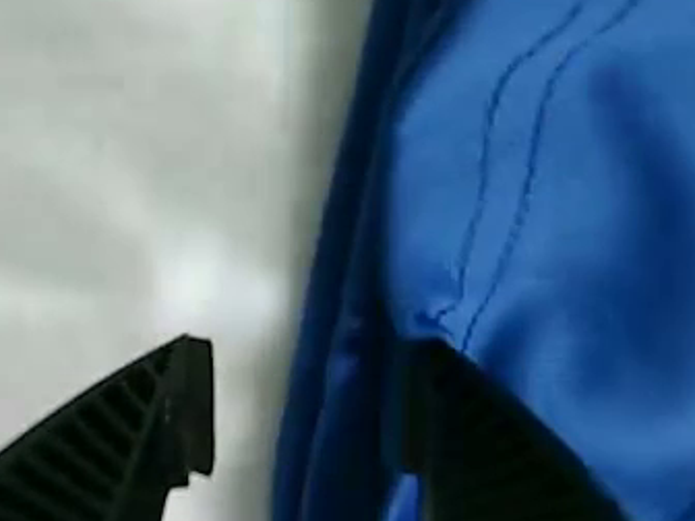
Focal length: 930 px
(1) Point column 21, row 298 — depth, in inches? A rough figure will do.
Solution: 5 in
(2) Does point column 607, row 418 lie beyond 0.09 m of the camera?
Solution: yes
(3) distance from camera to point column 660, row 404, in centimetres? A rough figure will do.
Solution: 15 cm
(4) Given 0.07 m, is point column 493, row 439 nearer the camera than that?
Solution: no
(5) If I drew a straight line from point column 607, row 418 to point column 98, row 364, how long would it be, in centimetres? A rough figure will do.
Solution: 8 cm
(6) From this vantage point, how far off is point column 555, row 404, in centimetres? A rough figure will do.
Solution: 14 cm
